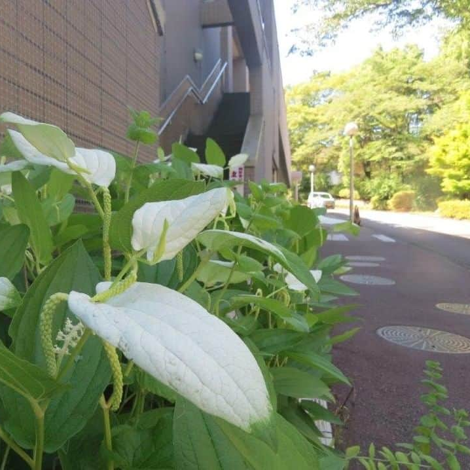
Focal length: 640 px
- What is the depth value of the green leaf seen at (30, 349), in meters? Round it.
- The green leaf seen at (30, 349) sits about 0.39 m away.
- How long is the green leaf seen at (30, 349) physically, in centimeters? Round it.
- Around 12 cm, longest side.
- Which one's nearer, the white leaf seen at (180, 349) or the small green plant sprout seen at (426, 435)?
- Going with the white leaf.
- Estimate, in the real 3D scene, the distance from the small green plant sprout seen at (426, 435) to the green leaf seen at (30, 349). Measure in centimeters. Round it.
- It comes to 62 cm.
